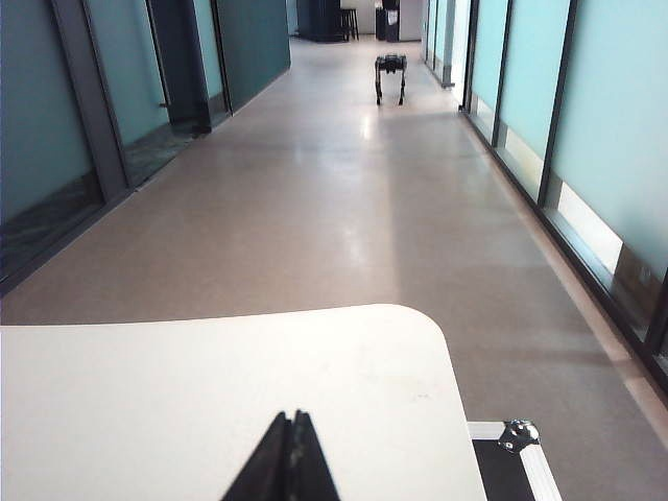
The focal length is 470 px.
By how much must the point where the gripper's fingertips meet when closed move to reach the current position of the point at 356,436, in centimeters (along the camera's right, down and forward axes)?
(1.9, 8.0, 20.0)

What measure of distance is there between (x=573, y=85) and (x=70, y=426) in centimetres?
188.2

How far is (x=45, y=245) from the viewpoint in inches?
74.21

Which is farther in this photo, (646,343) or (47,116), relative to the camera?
(47,116)

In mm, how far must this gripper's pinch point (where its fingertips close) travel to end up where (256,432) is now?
225

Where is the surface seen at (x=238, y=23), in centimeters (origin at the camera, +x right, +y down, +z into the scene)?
(-80.2, -178.2, 377.1)

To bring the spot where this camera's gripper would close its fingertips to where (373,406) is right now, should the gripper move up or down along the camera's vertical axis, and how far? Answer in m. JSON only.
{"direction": "down", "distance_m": 0.068}

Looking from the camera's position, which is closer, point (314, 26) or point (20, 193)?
point (20, 193)

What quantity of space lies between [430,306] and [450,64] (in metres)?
3.072

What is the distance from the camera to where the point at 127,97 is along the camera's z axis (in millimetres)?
2662

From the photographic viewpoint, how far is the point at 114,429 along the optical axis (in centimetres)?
30.9

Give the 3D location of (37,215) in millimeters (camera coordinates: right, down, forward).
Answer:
(-1253, -138, 1973)

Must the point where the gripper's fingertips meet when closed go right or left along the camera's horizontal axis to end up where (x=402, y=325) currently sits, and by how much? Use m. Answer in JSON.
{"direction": "right", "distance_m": 0.061}

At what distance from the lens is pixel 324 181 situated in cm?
241.9

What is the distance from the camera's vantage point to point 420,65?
15.890 ft

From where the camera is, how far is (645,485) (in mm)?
959

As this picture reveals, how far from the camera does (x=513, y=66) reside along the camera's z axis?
236.5 cm

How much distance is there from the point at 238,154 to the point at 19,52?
120.4 cm

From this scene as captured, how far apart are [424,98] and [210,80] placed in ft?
5.405

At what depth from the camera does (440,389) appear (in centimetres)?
32.8

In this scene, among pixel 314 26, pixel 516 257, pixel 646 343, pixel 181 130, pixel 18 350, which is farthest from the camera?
pixel 314 26

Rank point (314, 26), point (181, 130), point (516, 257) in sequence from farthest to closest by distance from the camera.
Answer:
point (314, 26) → point (181, 130) → point (516, 257)

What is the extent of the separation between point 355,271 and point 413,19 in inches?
178.91

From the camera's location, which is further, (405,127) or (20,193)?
(405,127)

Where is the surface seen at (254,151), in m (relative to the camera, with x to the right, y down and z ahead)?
(-0.520, -0.588, 2.875)

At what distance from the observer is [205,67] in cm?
332.2

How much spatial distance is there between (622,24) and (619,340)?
3.002 ft
